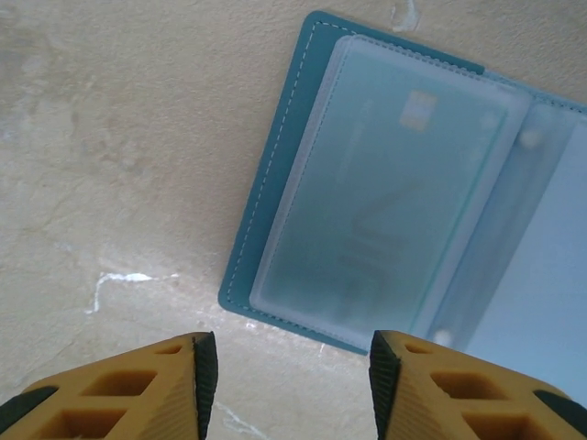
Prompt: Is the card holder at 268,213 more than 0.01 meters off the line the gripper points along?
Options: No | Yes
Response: Yes

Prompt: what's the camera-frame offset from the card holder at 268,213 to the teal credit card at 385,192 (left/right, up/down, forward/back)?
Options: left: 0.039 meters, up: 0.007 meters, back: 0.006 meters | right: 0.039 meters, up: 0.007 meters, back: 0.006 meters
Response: right: 0.039 meters, up: 0.007 meters, back: 0.006 meters

